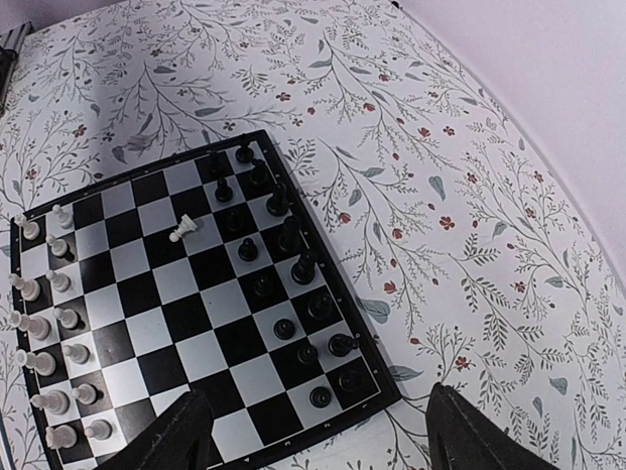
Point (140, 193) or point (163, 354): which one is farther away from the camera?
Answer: point (140, 193)
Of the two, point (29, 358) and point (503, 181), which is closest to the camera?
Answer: point (29, 358)
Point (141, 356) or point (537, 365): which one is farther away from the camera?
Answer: point (537, 365)
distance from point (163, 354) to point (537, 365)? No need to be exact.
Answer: 34 cm
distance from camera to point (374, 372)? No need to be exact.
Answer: 24 cm
